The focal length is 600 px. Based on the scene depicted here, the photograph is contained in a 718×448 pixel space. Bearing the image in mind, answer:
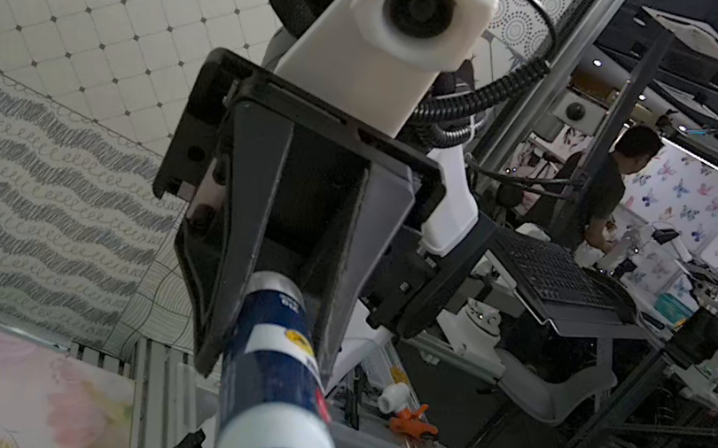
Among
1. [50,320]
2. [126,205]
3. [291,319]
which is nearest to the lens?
[291,319]

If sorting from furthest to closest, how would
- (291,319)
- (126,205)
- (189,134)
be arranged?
(126,205)
(189,134)
(291,319)

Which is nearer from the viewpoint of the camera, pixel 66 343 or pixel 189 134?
pixel 189 134

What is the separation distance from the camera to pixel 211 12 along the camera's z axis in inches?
26.43

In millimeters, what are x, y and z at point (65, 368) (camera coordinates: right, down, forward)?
(-373, 170, 722)

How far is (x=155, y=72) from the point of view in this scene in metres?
0.685

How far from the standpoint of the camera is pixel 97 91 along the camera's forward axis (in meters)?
0.677

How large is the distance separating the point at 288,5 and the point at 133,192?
1.800ft

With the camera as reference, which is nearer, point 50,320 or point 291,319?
point 291,319

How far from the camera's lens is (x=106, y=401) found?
726 mm

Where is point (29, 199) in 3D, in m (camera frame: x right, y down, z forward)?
(-0.424, -0.030, 0.716)

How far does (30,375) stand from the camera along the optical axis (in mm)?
677

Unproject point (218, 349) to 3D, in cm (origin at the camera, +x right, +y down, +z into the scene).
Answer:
(-4.0, 3.2, 16.3)

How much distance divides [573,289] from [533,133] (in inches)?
9.30

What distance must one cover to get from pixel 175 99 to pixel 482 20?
1.993ft

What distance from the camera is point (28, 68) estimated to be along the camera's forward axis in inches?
25.35

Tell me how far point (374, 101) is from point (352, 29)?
0.101ft

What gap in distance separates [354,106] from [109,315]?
0.715m

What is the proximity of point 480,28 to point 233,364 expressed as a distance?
109 millimetres

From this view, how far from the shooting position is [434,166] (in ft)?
0.792

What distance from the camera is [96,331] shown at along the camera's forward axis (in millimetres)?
833

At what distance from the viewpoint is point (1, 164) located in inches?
27.00

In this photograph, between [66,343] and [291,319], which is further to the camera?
[66,343]
